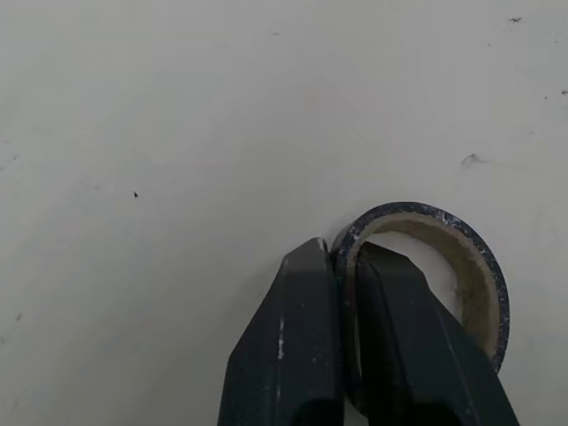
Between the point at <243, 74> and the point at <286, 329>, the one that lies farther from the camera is the point at <243, 74>.
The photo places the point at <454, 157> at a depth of 11.4 centimetres.
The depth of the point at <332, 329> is 6.5 centimetres.
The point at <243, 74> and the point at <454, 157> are 5.8 centimetres apart.
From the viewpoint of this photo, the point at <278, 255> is 10.1 centimetres away.
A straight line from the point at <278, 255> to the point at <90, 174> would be 4.6 centimetres long.
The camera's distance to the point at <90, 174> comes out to 10.5 centimetres.
